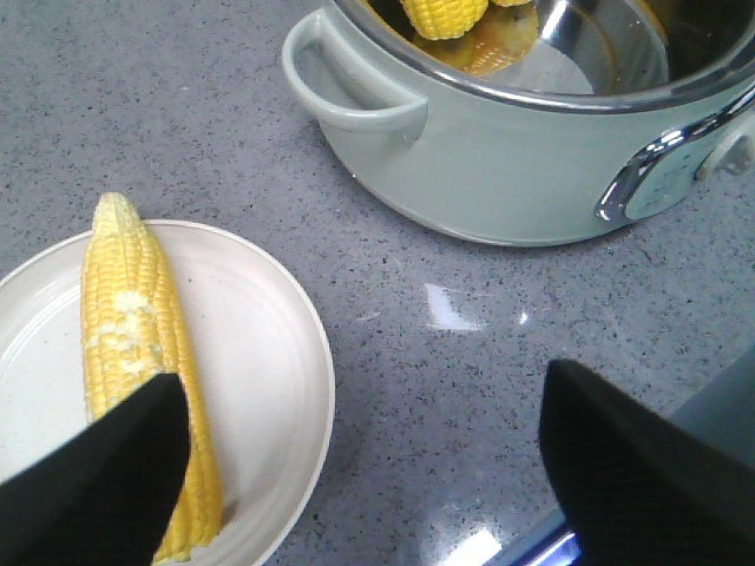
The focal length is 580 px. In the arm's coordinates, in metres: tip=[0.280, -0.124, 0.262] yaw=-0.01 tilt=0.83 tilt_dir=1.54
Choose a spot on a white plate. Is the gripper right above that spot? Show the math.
White plate: pixel (263, 353)
Spot straight below the gripper: (349, 482)
Error right in the image ≈ -0.047 m
Error up in the image ≈ 0.065 m
Image right, in the arm's axes = (cos(yaw), sin(yaw)) = (cos(-0.01), sin(-0.01)) = (1.000, -0.010)
Image up, in the arm's axes = (-sin(yaw), cos(yaw)) = (0.010, 1.000)
Move = error right * image right + error up * image up = -0.047 * (1.000, -0.010) + 0.065 * (0.010, 1.000) = (-0.046, 0.065) m
New position = tip + move = (0.280, -0.124) + (-0.046, 0.065) = (0.234, -0.059) m
Length of the move = sqrt((-0.046)^2 + 0.065^2) = 0.080 m
Lined up (within 0.02 m)? 0.080 >= 0.02, so no
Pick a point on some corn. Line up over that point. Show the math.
Corn: pixel (135, 335)
Spot straight below the gripper: (349, 482)
Error right in the image ≈ -0.102 m
Error up in the image ≈ 0.061 m
Image right, in the arm's axes = (cos(yaw), sin(yaw)) = (cos(-0.01), sin(-0.01)) = (1.000, -0.010)
Image up, in the arm's axes = (-sin(yaw), cos(yaw)) = (0.010, 1.000)
Move = error right * image right + error up * image up = -0.102 * (1.000, -0.010) + 0.061 * (0.010, 1.000) = (-0.101, 0.062) m
New position = tip + move = (0.280, -0.124) + (-0.101, 0.062) = (0.179, -0.062) m
Length of the move = sqrt((-0.101)^2 + 0.062^2) = 0.119 m
Lined up before moving (within 0.02 m)? 0.119 >= 0.02, so no
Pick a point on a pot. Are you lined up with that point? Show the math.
Pot: pixel (564, 146)
Spot straight below the gripper: (349, 482)
Error right in the image ≈ 0.089 m
Error up in the image ≈ 0.127 m
Image right, in the arm's axes = (cos(yaw), sin(yaw)) = (cos(-0.01), sin(-0.01)) = (1.000, -0.010)
Image up, in the arm's axes = (-sin(yaw), cos(yaw)) = (0.010, 1.000)
Move = error right * image right + error up * image up = 0.089 * (1.000, -0.010) + 0.127 * (0.010, 1.000) = (0.090, 0.126) m
New position = tip + move = (0.280, -0.124) + (0.090, 0.126) = (0.370, 0.002) m
Length of the move = sqrt(0.090^2 + 0.126^2) = 0.155 m
Lined up (within 0.02 m)? 0.155 >= 0.02, so no
